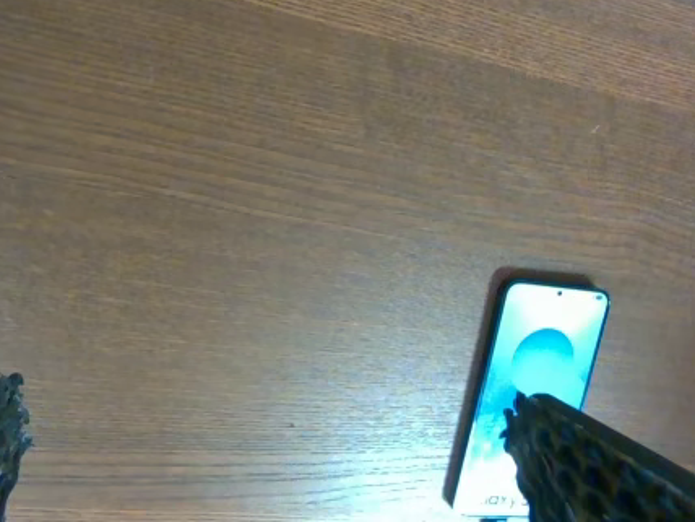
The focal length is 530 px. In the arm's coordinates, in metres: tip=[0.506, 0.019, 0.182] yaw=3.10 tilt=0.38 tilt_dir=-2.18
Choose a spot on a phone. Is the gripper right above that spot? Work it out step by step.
Phone: pixel (548, 316)
Where the gripper would land: (199, 245)
Offset right in the picture ≈ 0.210 m
Offset up in the picture ≈ -0.048 m
Picture right, in the arm's axes = (cos(yaw), sin(yaw)) = (cos(3.10), sin(3.10)) = (-0.999, 0.042)
Picture up, in the arm's axes = (-sin(yaw), cos(yaw)) = (-0.042, -0.999)
Move = offset right × picture right + offset up × picture up = 0.210 × (-0.999, 0.042) + (-0.048) × (-0.042, -0.999) = (-0.208, 0.057) m
Target = tip + move = (0.506, 0.019) + (-0.208, 0.057) = (0.298, 0.076) m
Length of the move = √((-0.208)² + 0.057²) = 0.216 m
Lined up (within 0.02 m)? 0.216 ≥ 0.02, so no
